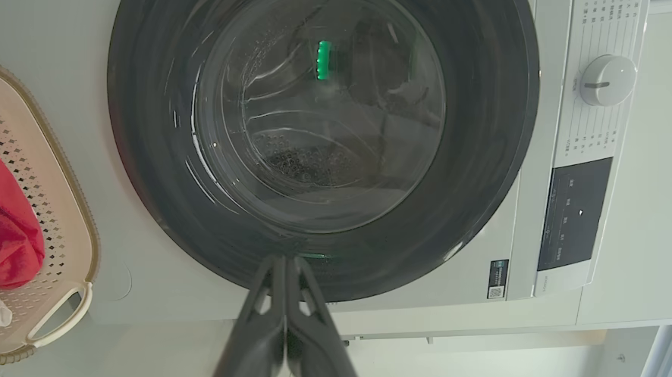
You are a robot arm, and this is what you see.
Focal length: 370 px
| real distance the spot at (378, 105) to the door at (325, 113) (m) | 0.065 |
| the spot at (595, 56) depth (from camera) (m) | 0.404 |
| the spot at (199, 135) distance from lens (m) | 0.448 |
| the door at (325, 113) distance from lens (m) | 0.481 |
